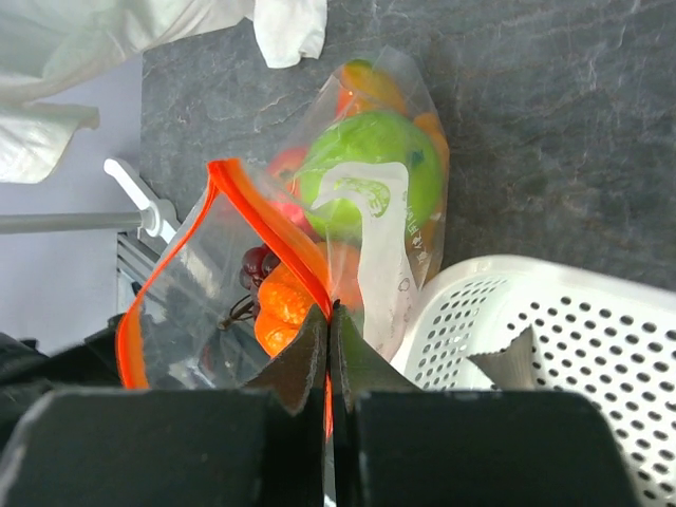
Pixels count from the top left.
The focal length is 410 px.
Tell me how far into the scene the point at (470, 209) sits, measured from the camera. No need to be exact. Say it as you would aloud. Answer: Thirty-two centimetres.
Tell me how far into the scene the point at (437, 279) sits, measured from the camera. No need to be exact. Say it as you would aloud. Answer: Twenty-five centimetres.
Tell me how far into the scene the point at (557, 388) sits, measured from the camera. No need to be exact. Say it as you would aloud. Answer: Twenty-nine centimetres.
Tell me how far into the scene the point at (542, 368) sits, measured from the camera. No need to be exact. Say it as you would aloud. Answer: Twenty-nine centimetres.
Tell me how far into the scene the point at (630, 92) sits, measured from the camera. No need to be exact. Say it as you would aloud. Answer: Twenty-five centimetres.
